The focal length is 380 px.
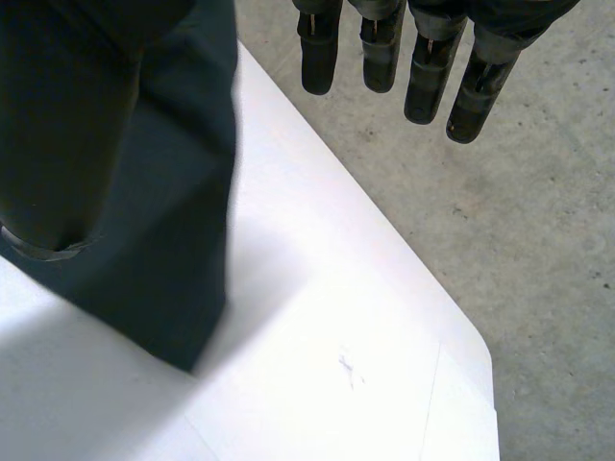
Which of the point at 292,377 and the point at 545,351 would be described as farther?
the point at 545,351

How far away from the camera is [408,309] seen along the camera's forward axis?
1.745ft

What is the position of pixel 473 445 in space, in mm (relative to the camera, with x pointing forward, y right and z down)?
(434, 196, 252)

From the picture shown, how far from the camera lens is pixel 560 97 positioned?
0.550 metres

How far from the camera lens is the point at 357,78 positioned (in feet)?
2.162

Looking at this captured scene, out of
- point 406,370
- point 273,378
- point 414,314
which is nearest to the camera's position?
point 273,378

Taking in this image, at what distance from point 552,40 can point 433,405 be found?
1.725ft

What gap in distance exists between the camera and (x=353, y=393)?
342mm

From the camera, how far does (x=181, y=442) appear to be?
0.216m

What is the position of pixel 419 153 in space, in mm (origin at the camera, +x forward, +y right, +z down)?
(653, 199, -128)

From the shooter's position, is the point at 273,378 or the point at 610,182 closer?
the point at 273,378

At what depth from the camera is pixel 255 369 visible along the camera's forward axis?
11.12 inches

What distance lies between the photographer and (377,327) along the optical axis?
1.446ft

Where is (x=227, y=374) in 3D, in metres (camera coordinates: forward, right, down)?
(0.264, -0.054, 0.102)

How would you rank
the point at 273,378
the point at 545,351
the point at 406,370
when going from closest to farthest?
1. the point at 273,378
2. the point at 406,370
3. the point at 545,351

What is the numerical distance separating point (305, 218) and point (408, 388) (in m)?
0.227

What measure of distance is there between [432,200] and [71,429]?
0.607m

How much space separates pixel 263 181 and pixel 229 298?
0.189 meters

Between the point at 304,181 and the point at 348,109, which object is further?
the point at 348,109

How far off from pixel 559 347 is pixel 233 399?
62.9 centimetres

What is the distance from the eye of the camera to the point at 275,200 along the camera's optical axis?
1.480ft

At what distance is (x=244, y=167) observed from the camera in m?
0.445

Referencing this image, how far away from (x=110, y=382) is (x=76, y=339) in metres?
0.030
